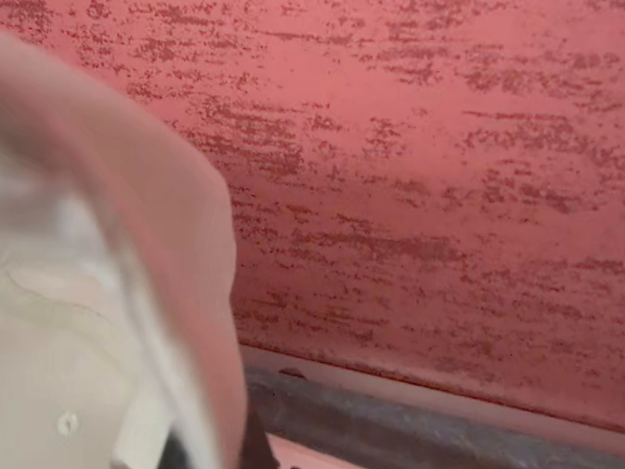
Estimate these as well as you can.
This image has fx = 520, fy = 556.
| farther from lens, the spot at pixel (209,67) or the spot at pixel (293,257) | the spot at pixel (293,257) |
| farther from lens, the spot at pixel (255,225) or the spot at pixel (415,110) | the spot at pixel (255,225) |
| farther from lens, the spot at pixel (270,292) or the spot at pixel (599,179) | the spot at pixel (270,292) |
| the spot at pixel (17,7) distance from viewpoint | 0.33 meters |
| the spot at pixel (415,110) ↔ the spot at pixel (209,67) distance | 0.14 meters |
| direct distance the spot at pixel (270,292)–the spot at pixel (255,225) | 0.07 meters |
